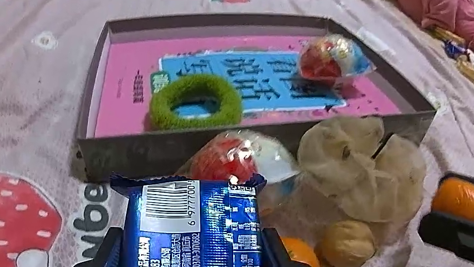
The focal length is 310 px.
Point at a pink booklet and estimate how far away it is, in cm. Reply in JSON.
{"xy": [124, 89], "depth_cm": 28.0}
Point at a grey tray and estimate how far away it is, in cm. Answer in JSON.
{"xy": [133, 157], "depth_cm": 19.8}
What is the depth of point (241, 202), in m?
0.116
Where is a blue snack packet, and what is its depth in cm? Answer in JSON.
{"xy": [195, 252], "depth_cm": 10.3}
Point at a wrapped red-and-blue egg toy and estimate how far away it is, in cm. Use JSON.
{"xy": [332, 59], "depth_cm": 26.2}
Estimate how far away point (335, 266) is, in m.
0.165
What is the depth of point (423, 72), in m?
0.358
